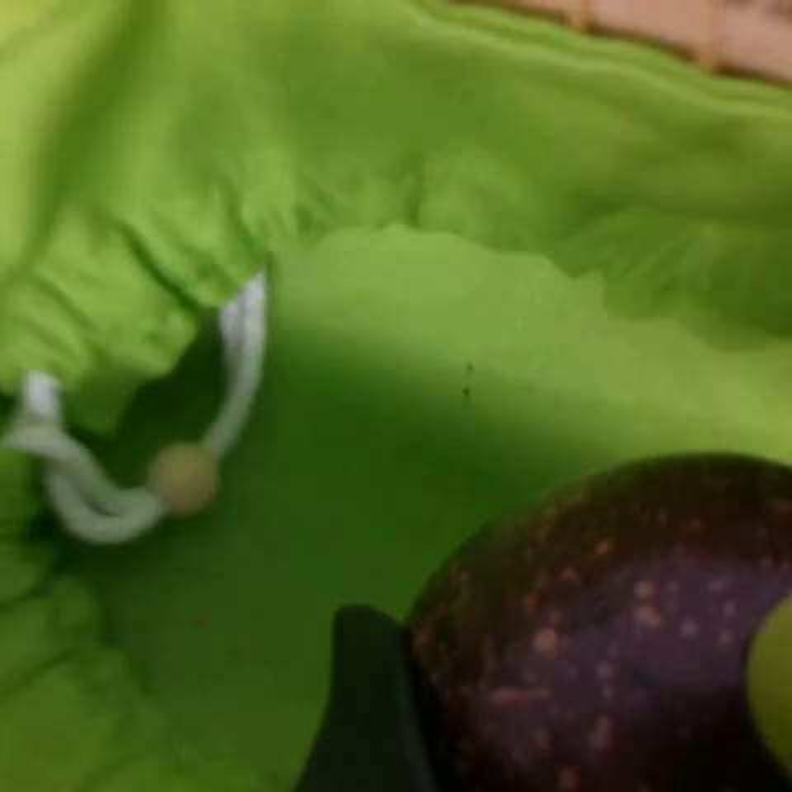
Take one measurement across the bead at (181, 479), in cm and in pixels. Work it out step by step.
Physical size ≈ 1.4 cm
Edge pixels: (158, 497), (213, 457)
Size in the image = √((213 − 158)² + (497 − 457)²) = 68 px
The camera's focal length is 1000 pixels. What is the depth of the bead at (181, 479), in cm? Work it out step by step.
Depth = focal length × physical size ÷ size in the image = 1000 × 1.4 ÷ 68 = 20.6 cm
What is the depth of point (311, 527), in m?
0.210
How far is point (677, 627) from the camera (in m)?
0.097
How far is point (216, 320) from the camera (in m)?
0.210
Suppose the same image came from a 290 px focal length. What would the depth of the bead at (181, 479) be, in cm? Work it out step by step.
Depth = focal length × physical size ÷ size in the image = 290 × 1.4 ÷ 68 = 6.0 cm
